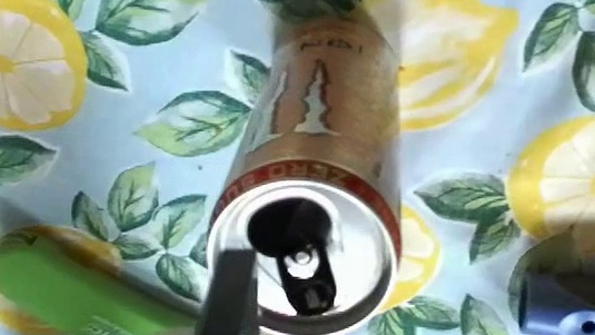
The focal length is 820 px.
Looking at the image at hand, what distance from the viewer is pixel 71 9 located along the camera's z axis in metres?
0.37

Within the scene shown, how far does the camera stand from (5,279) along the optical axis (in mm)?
414

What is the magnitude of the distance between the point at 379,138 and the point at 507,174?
0.14m

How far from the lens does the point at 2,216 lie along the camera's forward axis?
1.379 feet

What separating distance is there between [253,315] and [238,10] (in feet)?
0.78

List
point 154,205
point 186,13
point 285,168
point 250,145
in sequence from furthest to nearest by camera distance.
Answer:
point 154,205 → point 186,13 → point 250,145 → point 285,168

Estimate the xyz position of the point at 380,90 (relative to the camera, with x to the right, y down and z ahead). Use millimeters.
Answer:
(31, -28, 298)

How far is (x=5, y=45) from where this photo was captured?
1.237 feet

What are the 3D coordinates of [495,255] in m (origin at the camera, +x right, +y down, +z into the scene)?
(0.098, 0.044, 0.401)

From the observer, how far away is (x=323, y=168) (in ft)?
0.73

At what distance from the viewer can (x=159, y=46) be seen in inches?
14.53

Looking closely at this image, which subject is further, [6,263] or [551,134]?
[6,263]

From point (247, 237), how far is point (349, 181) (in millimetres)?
34

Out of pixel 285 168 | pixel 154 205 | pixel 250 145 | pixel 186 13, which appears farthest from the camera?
pixel 154 205

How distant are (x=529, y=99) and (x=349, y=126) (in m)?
0.14

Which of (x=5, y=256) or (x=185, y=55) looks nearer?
(x=185, y=55)

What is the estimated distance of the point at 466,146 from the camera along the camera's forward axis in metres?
0.38

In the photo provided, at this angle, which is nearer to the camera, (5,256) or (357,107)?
(357,107)

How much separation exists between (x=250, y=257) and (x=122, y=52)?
0.24 meters

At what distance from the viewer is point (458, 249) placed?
40.0 centimetres

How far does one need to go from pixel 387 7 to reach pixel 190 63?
0.302 ft

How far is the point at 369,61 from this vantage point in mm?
308

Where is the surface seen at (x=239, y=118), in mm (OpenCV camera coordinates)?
(-27, -23, 382)
